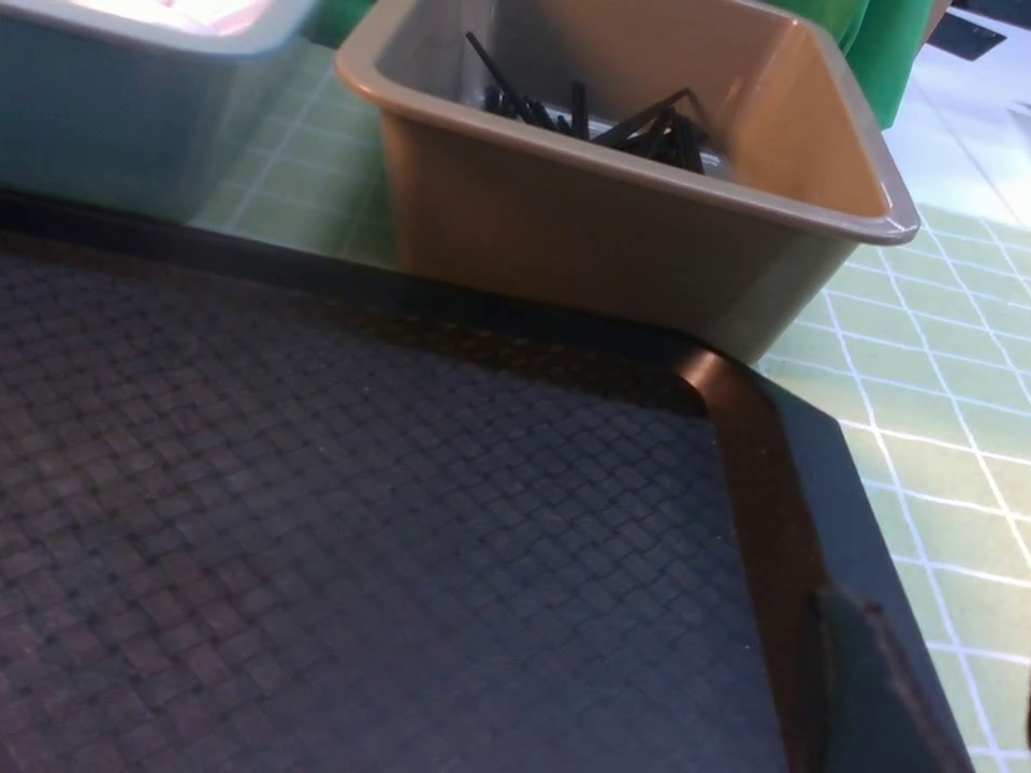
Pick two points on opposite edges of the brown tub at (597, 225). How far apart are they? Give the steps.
Actual span ≈ 20.5 cm
Edges: (390, 181), (901, 181)
Apparent span = 901 − 390 = 511 px
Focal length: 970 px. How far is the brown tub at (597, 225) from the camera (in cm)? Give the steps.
Depth = focal length × actual span / apparent span = 970 × 20.5 / 511 = 38.9 cm
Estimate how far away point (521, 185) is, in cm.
36.6
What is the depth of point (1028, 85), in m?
0.941
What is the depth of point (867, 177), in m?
0.407
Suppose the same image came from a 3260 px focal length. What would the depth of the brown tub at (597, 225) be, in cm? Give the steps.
Depth = focal length × actual span / apparent span = 3260 × 20.5 / 511 = 130.8 cm
